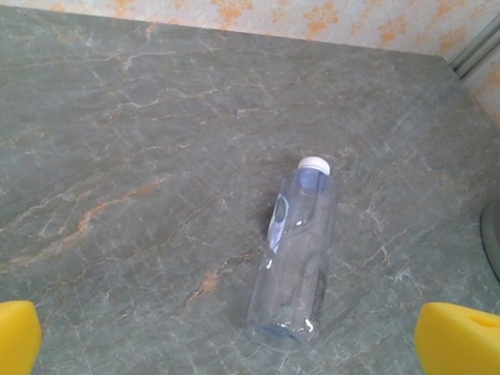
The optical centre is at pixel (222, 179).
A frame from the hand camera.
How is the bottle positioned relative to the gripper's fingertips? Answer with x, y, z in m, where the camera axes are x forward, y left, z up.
(0.175, -0.044, -0.053)
